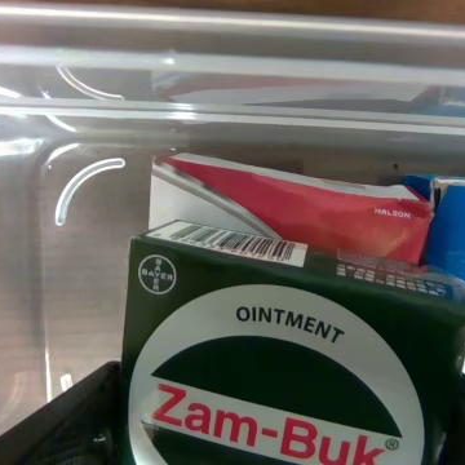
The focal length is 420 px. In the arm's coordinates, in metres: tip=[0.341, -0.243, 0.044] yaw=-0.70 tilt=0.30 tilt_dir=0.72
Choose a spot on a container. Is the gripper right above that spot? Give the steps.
Container: pixel (20, 103)
Spot straight below the gripper: (261, 381)
Gap right in the image: about -0.076 m
Gap up in the image: about 0.067 m
Image right, in the arm's axes = (cos(yaw), sin(yaw)) = (cos(-0.70), sin(-0.70)) = (0.765, -0.644)
Image up, in the arm's axes = (-sin(yaw), cos(yaw)) = (0.644, 0.765)
Move = gap right * image right + gap up * image up = -0.076 * (0.765, -0.644) + 0.067 * (0.644, 0.765) = (-0.015, 0.100) m
Target = tip + move = (0.341, -0.243) + (-0.015, 0.100) = (0.326, -0.143) m
Distance to move = sqrt((-0.015)^2 + 0.100^2) = 0.101 m
Lined up (within 0.02 m)? 0.101 >= 0.02, so no
